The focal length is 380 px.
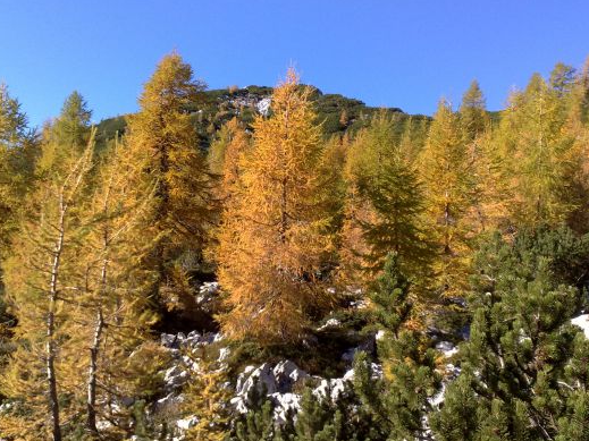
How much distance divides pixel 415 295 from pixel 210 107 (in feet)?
42.4

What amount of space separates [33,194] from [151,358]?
12.5m

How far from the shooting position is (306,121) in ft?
42.8

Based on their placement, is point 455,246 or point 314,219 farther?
point 455,246

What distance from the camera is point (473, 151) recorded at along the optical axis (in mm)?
22513

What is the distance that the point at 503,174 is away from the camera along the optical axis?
22.2m

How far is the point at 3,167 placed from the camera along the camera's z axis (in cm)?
1714

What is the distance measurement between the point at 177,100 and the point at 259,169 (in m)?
7.09

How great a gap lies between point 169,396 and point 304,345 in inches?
170

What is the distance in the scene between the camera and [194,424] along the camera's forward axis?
30.0ft

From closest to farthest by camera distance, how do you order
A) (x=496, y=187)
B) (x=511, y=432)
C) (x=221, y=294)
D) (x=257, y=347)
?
(x=511, y=432) < (x=257, y=347) < (x=221, y=294) < (x=496, y=187)

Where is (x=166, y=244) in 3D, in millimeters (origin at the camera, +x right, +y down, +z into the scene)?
(-5460, 1004, 16048)

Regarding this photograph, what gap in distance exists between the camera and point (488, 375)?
524cm

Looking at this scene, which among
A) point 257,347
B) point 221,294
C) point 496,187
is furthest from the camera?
point 496,187

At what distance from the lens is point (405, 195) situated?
1463 centimetres

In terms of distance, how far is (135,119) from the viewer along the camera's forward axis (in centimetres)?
1623

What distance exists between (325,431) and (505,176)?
858 inches

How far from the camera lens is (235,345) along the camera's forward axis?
502 inches

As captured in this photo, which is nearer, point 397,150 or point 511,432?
point 511,432

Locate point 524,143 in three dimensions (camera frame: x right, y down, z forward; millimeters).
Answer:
(13778, -4644, 23276)

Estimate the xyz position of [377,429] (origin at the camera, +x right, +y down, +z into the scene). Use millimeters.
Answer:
(1359, 3443, 6433)

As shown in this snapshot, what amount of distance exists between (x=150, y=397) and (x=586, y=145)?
37.2m

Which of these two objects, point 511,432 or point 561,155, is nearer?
point 511,432
